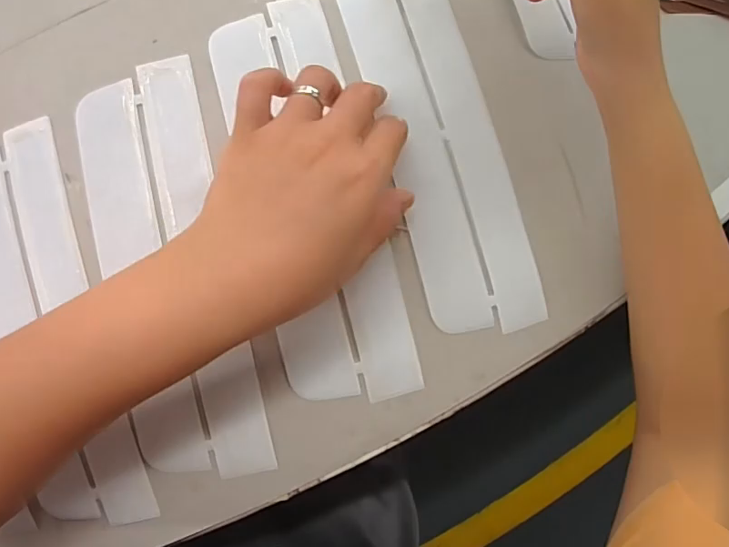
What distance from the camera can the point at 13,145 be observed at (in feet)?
0.84

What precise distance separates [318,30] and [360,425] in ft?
0.72

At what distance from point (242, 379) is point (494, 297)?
0.470ft

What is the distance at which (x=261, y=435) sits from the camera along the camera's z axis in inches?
11.04

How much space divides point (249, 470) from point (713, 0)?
489 mm

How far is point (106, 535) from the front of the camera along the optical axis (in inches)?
10.22

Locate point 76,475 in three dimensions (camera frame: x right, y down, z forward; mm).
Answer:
(-150, 112, 260)

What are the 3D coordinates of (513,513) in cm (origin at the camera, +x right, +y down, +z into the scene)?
(34.4, 52.0, 112.3)

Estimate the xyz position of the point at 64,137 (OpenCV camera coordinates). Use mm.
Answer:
(-161, -74, 266)

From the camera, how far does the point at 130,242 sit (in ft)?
0.89

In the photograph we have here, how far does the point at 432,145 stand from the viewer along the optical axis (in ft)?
1.00

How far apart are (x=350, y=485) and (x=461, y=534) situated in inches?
30.60

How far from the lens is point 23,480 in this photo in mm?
182

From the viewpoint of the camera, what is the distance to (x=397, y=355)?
29.6 cm

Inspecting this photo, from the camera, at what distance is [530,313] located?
12.26 inches

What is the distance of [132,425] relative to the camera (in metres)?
0.27

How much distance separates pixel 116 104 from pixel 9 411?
0.18 m
